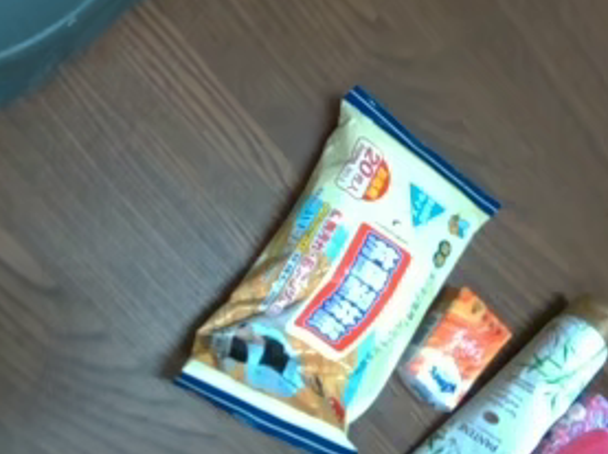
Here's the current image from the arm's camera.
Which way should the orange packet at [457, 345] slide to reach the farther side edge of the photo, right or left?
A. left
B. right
A.
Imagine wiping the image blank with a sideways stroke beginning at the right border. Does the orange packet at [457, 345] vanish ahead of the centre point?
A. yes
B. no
A.
